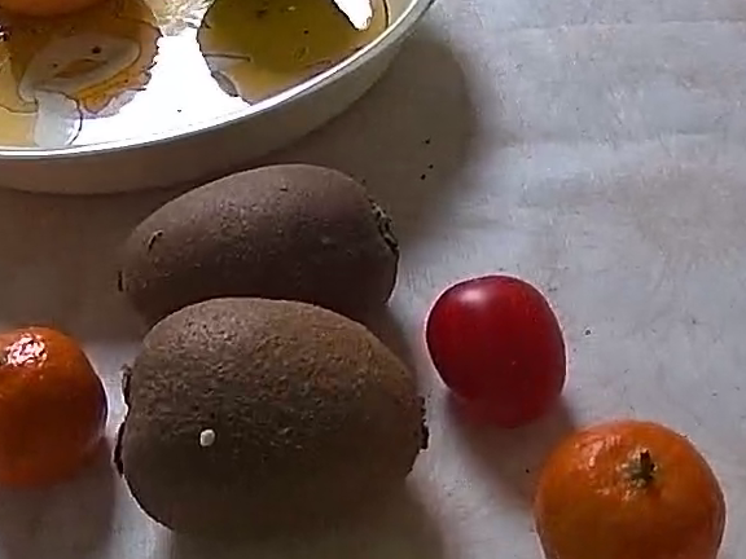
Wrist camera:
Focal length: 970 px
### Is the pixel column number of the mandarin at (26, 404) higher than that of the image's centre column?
no

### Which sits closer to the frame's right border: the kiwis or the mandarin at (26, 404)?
the kiwis

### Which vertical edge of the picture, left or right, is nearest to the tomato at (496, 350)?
right

